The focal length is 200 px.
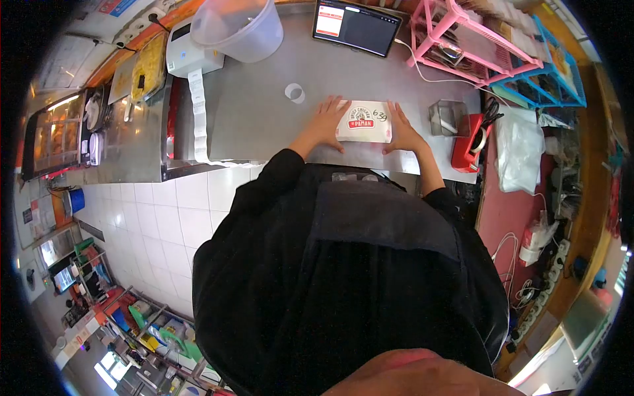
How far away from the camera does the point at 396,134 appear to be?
49.6cm

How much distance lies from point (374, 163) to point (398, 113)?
0.591ft

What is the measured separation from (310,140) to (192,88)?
482 mm

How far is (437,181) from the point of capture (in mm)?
418

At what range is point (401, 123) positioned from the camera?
48.8 cm

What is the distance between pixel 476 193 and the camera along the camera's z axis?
0.743 metres

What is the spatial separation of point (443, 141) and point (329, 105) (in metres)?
0.392

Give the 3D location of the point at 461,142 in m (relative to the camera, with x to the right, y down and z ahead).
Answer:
(0.446, -0.199, 0.530)

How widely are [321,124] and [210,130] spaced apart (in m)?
0.419

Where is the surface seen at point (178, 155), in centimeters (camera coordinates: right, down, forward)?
(-57.1, -19.0, 62.6)

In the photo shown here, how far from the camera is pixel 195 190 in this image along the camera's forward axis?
1.448 meters

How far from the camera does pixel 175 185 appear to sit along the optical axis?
1431mm

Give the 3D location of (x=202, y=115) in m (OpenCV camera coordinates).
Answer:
(-0.418, -0.301, 0.554)

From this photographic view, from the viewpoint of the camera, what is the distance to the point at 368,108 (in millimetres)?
506

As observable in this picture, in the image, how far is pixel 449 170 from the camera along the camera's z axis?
0.583 meters

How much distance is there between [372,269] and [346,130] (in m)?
0.368

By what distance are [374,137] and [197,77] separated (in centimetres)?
60.2

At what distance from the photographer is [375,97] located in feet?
1.796
